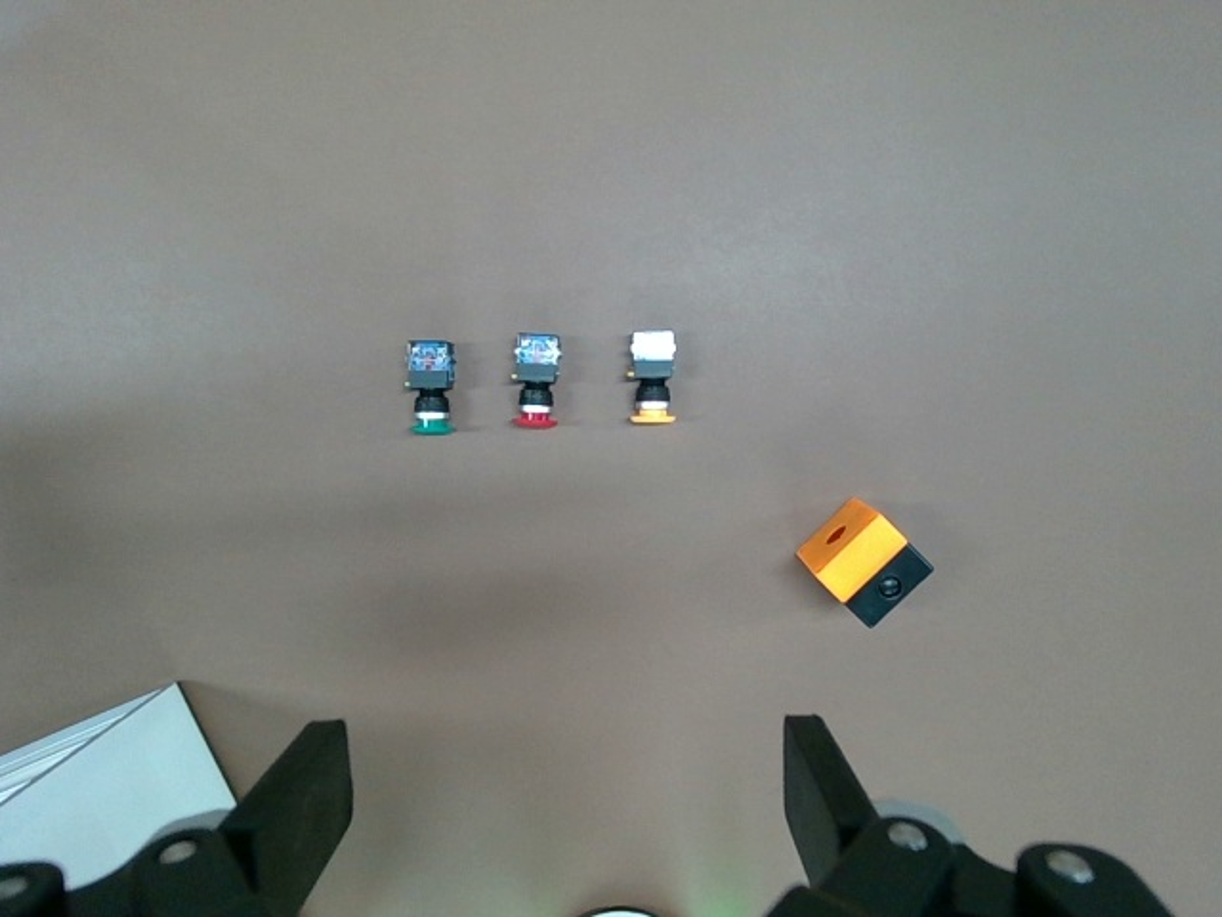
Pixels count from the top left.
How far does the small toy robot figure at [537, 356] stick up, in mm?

27 millimetres.

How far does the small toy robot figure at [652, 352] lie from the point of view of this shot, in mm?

618 millimetres.

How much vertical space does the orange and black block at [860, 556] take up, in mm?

78 millimetres.

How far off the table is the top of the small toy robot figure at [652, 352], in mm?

27 millimetres.

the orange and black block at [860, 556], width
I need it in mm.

89 millimetres.

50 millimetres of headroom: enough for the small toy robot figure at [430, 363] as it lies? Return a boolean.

True

